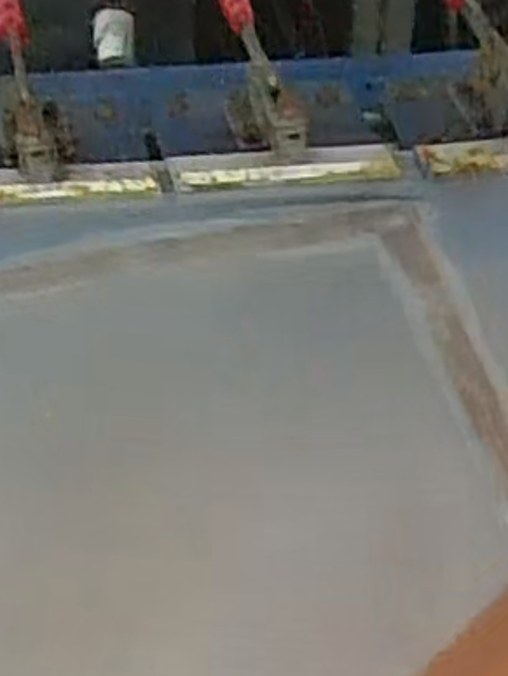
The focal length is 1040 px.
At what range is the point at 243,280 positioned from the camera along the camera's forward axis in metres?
0.63

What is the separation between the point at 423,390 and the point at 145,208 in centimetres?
21.5

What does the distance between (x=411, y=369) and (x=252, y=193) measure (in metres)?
0.17

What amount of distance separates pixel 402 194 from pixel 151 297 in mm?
180

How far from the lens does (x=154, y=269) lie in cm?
63.5

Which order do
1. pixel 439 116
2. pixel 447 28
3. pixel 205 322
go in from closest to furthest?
pixel 205 322 < pixel 439 116 < pixel 447 28

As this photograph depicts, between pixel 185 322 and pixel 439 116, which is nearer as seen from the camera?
pixel 185 322

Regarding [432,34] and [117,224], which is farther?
[432,34]

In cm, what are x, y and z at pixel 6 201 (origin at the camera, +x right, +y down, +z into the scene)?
(-15.6, -8.5, 66.9)

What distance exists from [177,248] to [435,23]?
35.6 cm

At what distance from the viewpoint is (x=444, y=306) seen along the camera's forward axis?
61.7 cm

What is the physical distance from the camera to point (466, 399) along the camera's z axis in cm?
56.3

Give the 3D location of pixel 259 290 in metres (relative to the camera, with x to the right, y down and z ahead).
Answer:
(0.003, -0.028, 0.626)

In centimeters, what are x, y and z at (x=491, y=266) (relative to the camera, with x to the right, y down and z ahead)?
(15.1, -4.5, 65.4)

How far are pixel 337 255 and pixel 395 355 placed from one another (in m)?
0.08

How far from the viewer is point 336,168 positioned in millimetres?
680

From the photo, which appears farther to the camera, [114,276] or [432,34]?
[432,34]

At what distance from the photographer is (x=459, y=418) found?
22.19 inches

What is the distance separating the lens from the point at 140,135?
74.2 cm

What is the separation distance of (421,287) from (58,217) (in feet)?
0.76

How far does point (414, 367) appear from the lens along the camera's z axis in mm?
590

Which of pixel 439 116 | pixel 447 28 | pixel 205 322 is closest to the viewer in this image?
pixel 205 322

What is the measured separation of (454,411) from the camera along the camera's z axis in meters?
0.56
